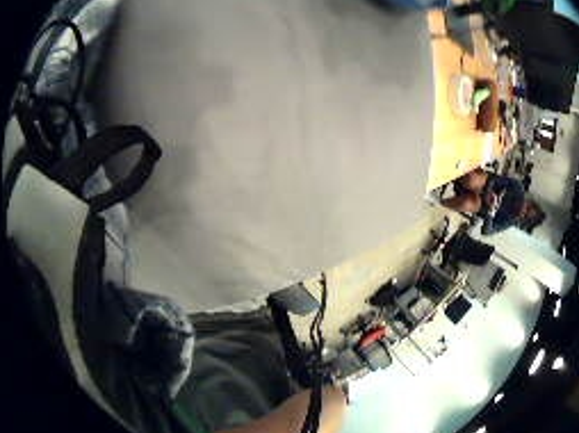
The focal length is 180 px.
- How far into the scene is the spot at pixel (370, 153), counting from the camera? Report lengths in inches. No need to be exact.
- 9 inches
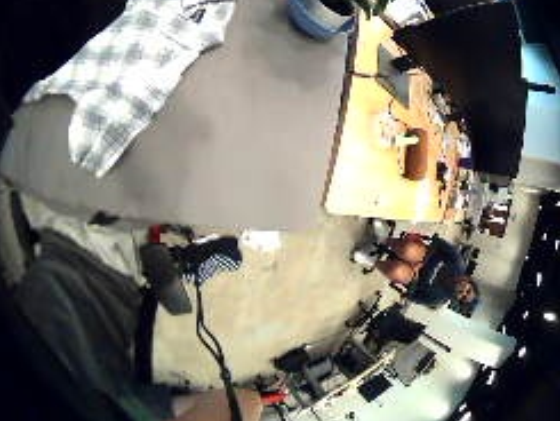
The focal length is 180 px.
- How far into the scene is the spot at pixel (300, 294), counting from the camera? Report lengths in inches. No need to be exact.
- 61 inches
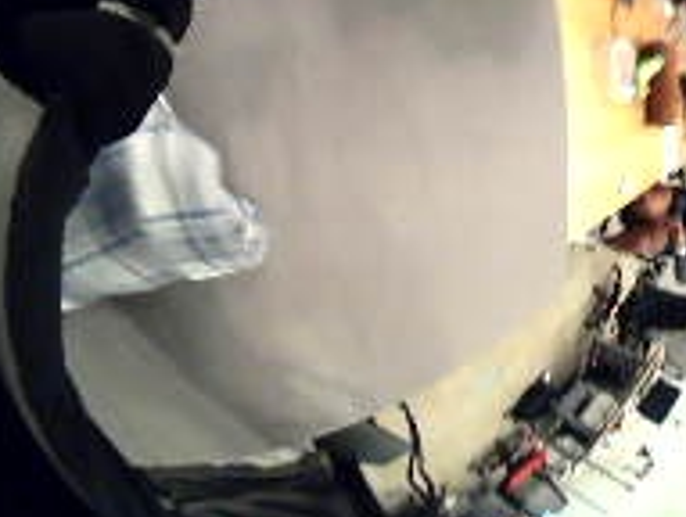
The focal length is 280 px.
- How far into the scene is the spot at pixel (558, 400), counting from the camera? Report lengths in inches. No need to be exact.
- 85 inches
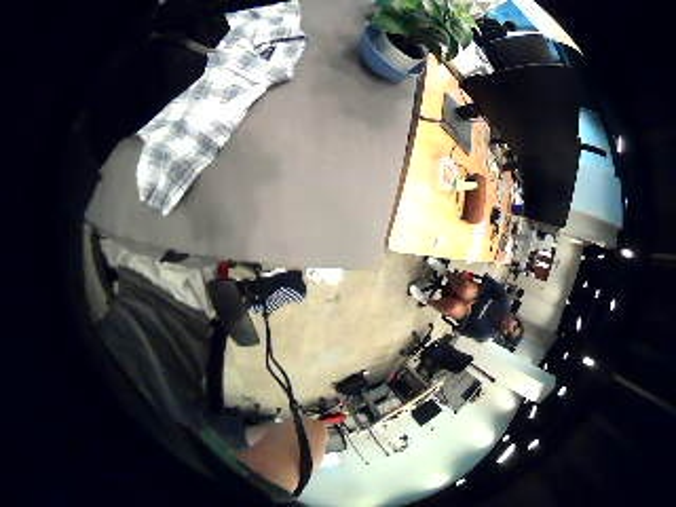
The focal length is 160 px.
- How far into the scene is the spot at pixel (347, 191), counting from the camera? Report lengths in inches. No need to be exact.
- 12 inches
